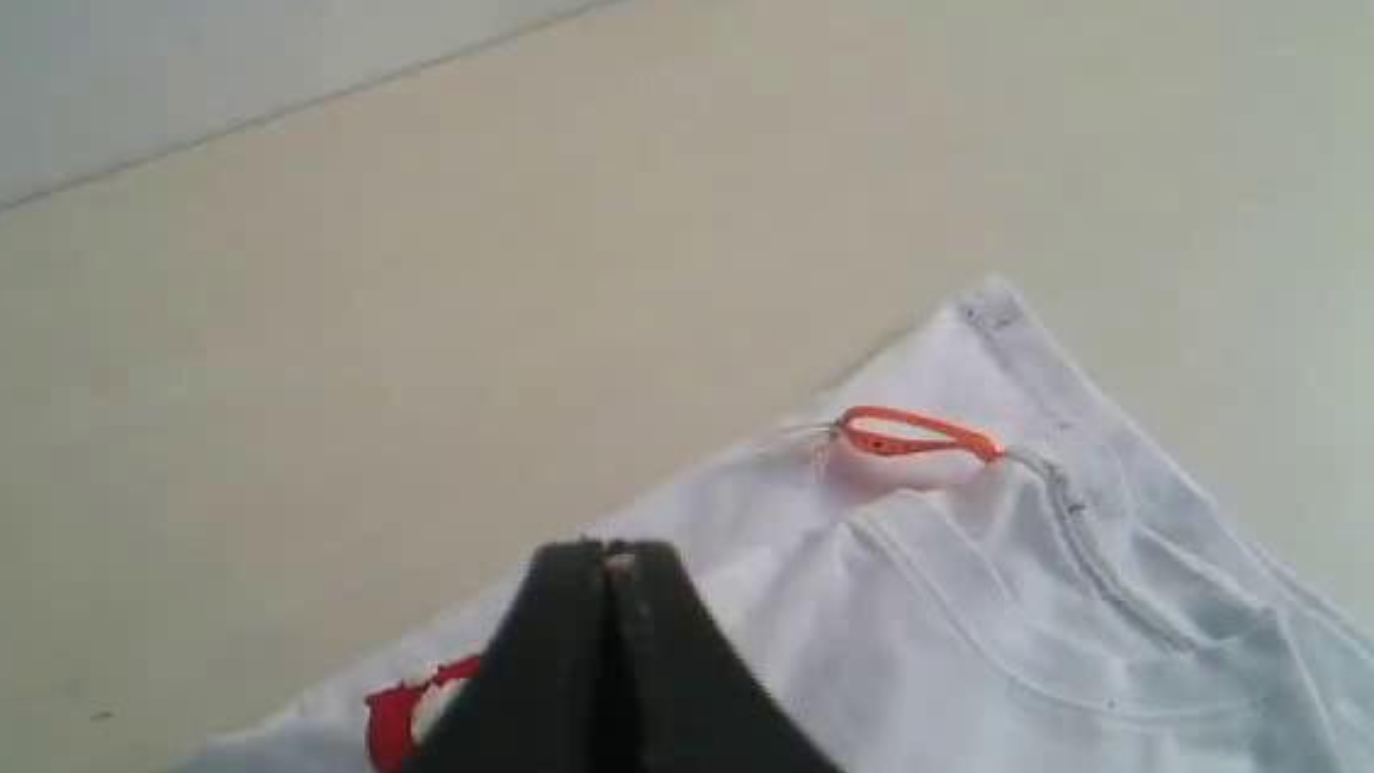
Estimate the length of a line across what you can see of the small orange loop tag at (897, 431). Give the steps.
Real size ≈ 5.0 cm
Edges: (837, 429), (985, 436)
Size in pixels = sqrt((985 - 837)^2 + (436 - 429)^2) = 148 px
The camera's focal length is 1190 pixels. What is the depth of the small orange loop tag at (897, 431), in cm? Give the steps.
Distance from the camera = focal length * real size / size in pixels = 1190 * 5.0 / 148 = 40.2 cm
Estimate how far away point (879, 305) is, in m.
0.461
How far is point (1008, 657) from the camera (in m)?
0.373
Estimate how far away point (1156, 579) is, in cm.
39.1
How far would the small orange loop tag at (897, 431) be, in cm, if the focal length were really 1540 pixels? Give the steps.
Distance from the camera = focal length * real size / size in pixels = 1540 * 5.0 / 148 = 52.0 cm
